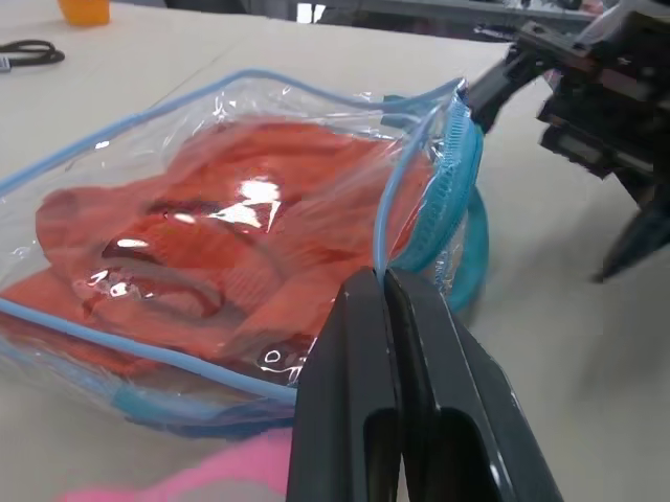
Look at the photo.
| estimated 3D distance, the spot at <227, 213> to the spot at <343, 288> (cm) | 11 |
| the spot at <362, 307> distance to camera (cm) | 7 |
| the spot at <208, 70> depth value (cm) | 44 |
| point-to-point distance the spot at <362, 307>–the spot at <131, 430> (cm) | 10 |
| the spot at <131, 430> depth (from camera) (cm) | 12 |
